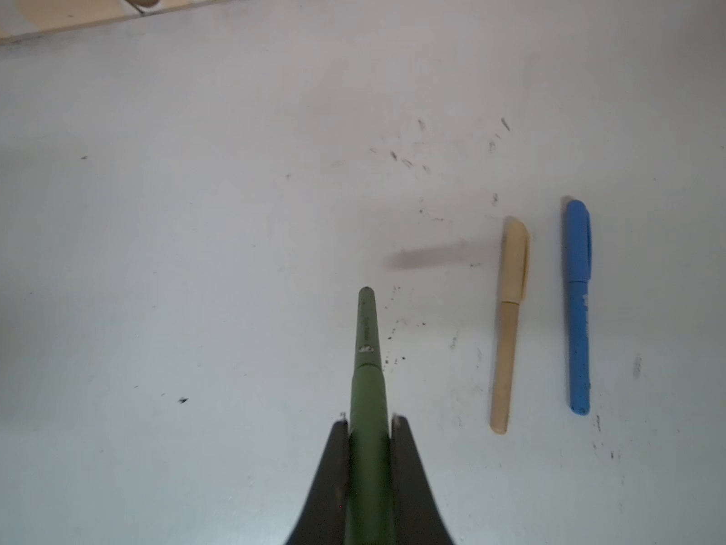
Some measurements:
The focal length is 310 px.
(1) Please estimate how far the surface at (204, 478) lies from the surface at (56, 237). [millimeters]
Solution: 257
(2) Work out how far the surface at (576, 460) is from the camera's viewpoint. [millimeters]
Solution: 192
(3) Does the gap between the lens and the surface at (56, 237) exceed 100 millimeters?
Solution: yes
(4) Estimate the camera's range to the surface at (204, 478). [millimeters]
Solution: 223
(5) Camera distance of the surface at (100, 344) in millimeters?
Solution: 260
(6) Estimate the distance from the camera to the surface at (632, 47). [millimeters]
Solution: 257
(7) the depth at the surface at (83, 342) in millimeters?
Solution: 263
